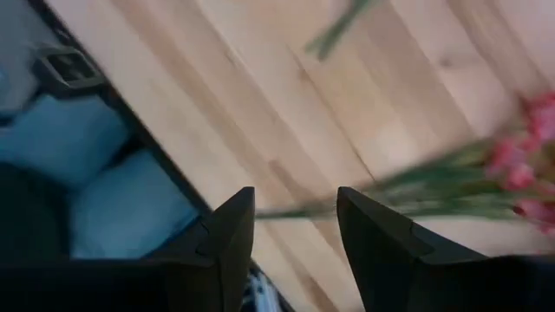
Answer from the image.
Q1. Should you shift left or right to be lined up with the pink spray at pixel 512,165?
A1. Right

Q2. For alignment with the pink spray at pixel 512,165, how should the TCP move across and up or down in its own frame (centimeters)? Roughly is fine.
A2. 18cm to the right and 3cm down

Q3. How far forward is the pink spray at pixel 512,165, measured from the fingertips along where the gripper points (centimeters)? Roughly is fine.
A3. 11cm

